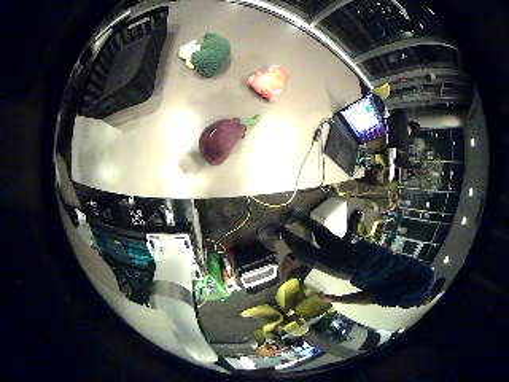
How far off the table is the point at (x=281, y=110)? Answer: 0.0 centimeters
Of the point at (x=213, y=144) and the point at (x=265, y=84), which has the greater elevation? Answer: The point at (x=213, y=144)
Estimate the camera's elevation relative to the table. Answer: 36.9 centimeters
